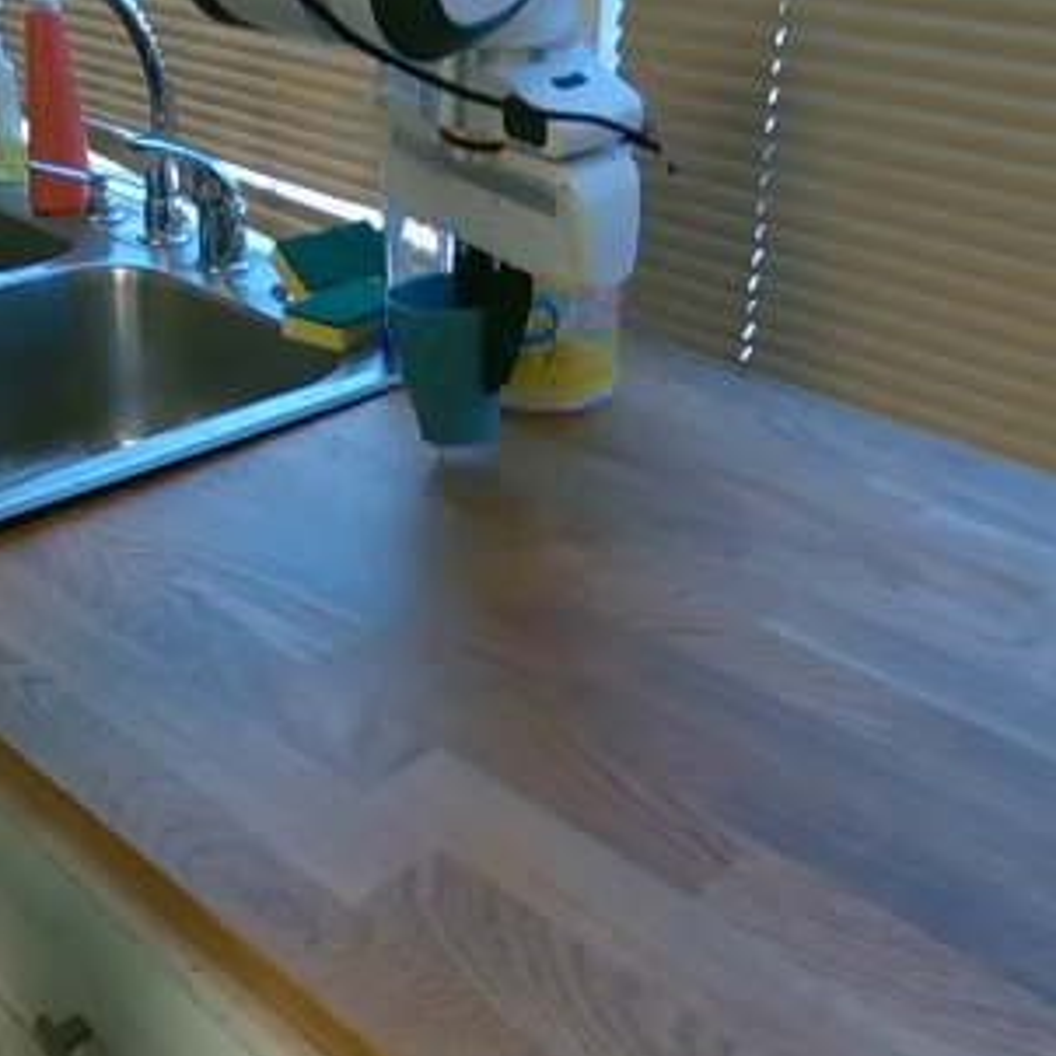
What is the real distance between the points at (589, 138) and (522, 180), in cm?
6.4
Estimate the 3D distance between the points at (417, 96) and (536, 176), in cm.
10.6
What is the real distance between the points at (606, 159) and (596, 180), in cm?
1.5
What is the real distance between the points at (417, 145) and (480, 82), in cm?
10.9
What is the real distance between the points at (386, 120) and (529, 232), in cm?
13.3
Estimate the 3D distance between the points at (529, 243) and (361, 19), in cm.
17.6
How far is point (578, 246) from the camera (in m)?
0.733
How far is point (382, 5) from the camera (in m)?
0.614
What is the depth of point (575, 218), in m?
0.723
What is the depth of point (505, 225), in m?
0.776
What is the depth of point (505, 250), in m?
0.785
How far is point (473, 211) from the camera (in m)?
0.793
